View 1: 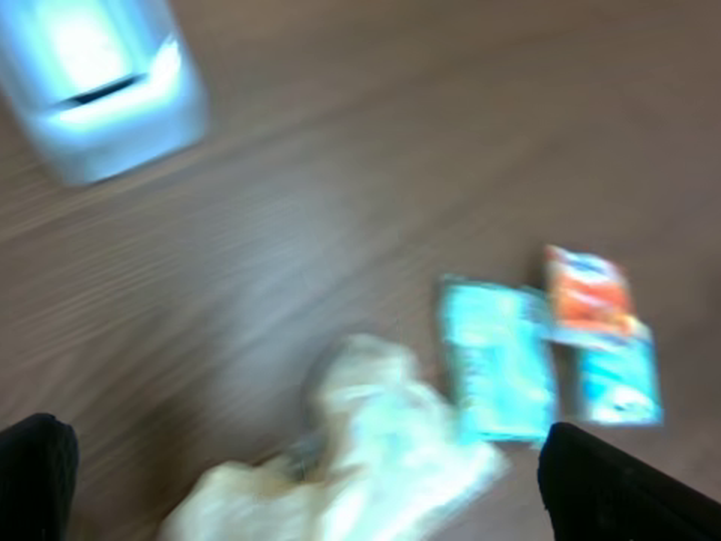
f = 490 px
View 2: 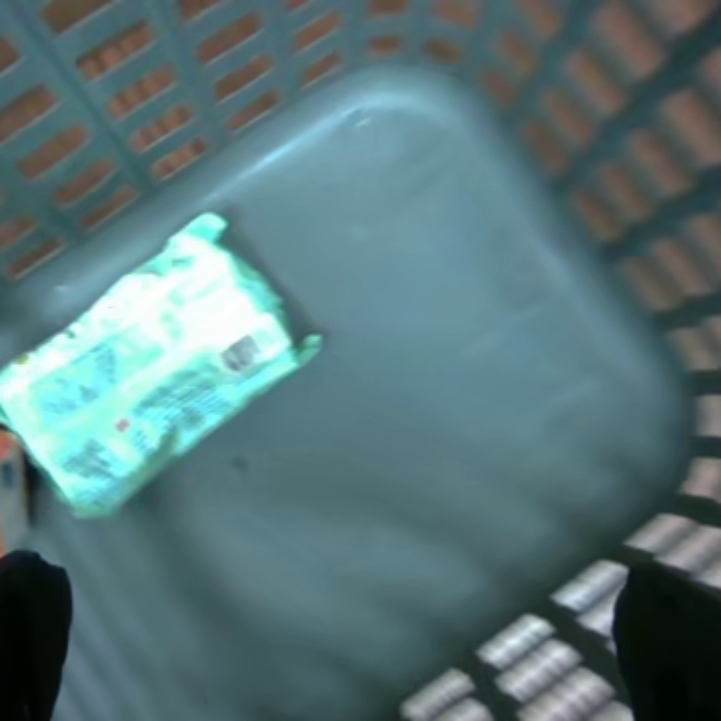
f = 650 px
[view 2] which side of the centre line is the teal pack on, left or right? left
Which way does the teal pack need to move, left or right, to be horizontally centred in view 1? left
